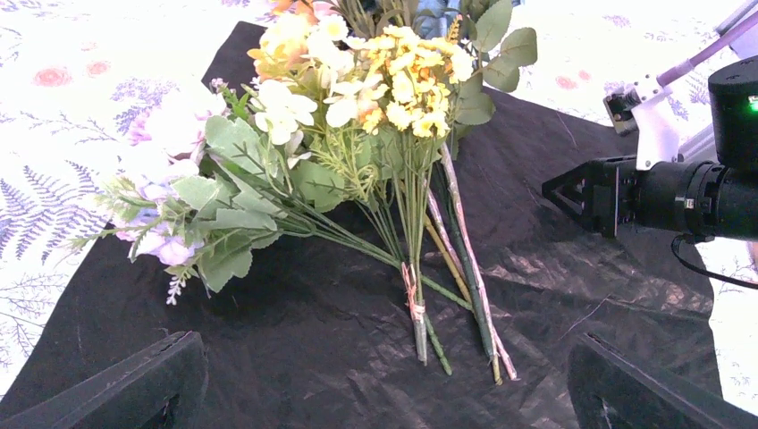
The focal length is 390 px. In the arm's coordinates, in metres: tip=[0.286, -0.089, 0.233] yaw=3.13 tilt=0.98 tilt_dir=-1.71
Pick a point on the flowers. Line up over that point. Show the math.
Flowers: pixel (357, 117)
Where the gripper would land: (332, 411)
Offset right in the image ≈ 0.002 m
Offset up in the image ≈ 0.200 m
Image right, in the arm's axes = (cos(yaw), sin(yaw)) = (cos(3.13), sin(3.13)) = (-1.000, 0.012)
Image up, in the arm's axes = (-sin(yaw), cos(yaw)) = (-0.012, -1.000)
Move = offset right × image right + offset up × image up = 0.002 × (-1.000, 0.012) + 0.200 × (-0.012, -1.000) = (-0.004, -0.200) m
Target = tip + move = (0.286, -0.089) + (-0.004, -0.200) = (0.282, -0.289) m
Length of the move = √((-0.004)² + (-0.200)²) = 0.200 m
Lined up already (within 0.02 m)? 0.200 ≥ 0.02, so no
